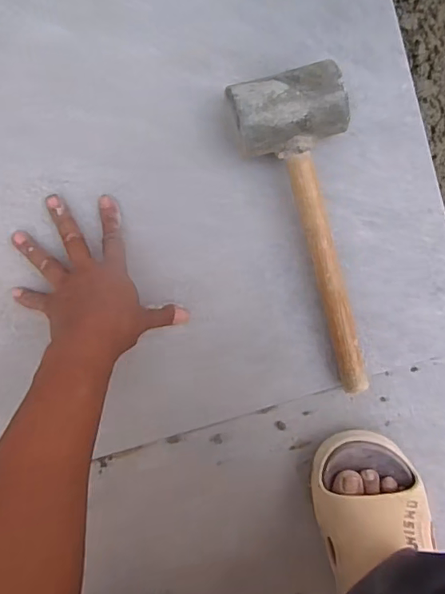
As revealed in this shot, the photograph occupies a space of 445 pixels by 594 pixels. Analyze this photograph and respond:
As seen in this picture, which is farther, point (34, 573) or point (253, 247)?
point (253, 247)

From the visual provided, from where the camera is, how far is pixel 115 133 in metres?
0.49

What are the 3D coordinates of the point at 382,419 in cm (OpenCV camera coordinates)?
(16.8, 12.8, 53.3)

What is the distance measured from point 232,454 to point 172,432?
67 millimetres

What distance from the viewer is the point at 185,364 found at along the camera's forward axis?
1.683 ft

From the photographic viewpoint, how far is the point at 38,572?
279 mm

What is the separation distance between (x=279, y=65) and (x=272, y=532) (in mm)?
483

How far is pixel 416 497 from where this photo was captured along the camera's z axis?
1.644 ft

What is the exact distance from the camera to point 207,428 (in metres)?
0.53

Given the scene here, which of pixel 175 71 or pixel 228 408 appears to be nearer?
pixel 175 71

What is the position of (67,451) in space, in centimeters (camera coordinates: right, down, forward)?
(-10.0, 9.9, 33.0)

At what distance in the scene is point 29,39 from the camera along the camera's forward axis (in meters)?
0.47

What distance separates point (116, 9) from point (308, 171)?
248mm

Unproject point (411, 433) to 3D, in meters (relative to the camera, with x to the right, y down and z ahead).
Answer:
(0.201, 0.144, 0.539)

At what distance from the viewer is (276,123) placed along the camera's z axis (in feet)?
1.40

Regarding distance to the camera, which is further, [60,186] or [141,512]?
[141,512]

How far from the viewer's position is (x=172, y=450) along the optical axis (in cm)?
53.0

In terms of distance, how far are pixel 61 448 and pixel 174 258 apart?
0.734 feet

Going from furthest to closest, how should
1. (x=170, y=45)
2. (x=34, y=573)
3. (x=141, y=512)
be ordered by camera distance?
1. (x=141, y=512)
2. (x=170, y=45)
3. (x=34, y=573)

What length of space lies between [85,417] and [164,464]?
7.91 inches

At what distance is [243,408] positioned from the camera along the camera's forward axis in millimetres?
527

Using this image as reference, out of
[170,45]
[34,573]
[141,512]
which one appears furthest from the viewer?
[141,512]

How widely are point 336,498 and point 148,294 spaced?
0.891 ft
